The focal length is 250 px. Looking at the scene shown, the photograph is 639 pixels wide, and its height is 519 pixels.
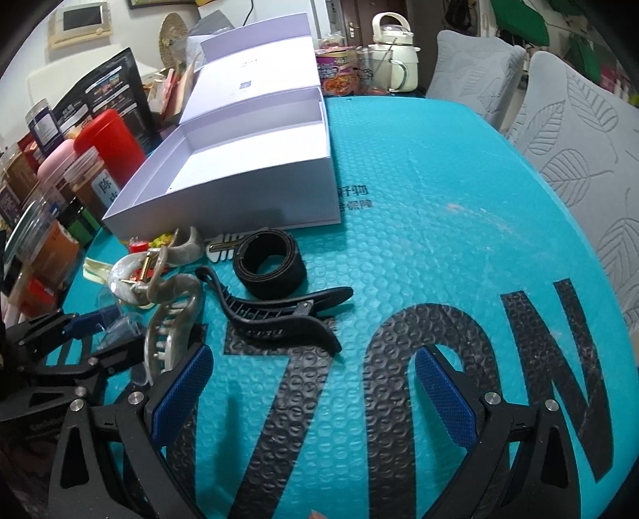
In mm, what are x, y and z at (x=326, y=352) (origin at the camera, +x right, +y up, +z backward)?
(7, -45, -132)

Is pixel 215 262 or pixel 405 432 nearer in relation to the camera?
pixel 405 432

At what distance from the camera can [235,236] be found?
0.19 metres

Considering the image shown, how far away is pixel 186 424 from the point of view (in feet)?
0.38

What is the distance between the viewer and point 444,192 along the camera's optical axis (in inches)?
7.47

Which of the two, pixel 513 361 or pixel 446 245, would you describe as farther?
pixel 446 245

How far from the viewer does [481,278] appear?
0.14 metres

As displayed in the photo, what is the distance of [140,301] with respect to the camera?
0.12m

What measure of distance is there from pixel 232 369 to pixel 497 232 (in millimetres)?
218

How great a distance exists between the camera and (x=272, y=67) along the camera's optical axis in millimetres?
287

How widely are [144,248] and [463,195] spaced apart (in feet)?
0.92

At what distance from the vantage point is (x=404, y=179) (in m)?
0.21

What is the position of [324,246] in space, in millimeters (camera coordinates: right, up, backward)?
(8, 18, -175)

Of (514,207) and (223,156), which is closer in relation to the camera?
(514,207)

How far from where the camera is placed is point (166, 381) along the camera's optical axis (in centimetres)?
7.5

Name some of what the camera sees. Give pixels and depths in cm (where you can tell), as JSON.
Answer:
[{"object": "black band", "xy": [272, 264]}, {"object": "black clip", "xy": [280, 315], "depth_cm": 13.0}, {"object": "box lid", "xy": [256, 76], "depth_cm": 28.6}, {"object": "kettle", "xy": [393, 52]}]

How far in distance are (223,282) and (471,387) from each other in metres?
0.16

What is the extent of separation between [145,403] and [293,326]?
0.268 feet
